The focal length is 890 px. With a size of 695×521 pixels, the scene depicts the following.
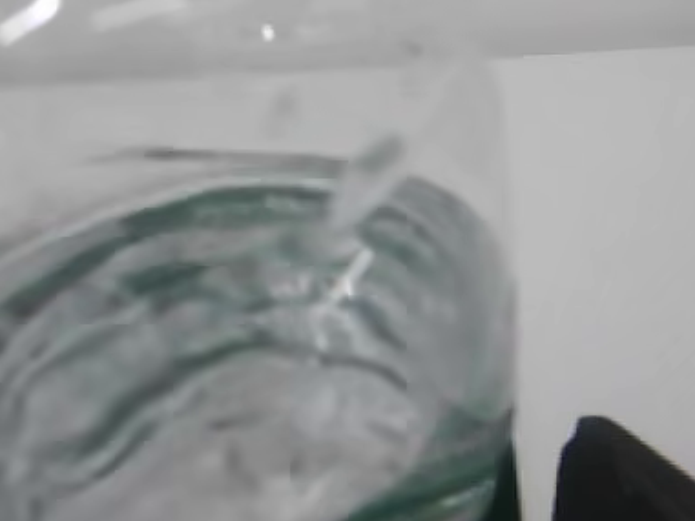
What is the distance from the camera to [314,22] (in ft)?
1.152

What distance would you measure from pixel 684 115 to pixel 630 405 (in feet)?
0.432

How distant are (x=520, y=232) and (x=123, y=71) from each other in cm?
18.8

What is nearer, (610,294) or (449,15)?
(610,294)

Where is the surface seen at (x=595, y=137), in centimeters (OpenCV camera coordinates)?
(7.7, -3.8, 28.6)

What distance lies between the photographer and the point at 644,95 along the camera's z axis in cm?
30.4

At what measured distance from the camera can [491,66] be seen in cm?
34.0

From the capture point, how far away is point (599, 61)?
1.079ft

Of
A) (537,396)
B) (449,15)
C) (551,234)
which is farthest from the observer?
(449,15)

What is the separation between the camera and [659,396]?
0.633 ft

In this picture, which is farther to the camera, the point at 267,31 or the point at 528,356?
the point at 267,31

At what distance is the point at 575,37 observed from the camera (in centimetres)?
35.0

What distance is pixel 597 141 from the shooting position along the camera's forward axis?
28.4 cm

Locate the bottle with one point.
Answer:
(183, 407)

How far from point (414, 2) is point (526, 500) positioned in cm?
22.6

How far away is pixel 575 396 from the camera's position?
0.642 ft

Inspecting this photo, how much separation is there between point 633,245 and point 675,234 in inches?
0.44

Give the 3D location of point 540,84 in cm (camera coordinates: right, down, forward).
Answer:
(6.8, -6.2, 32.2)
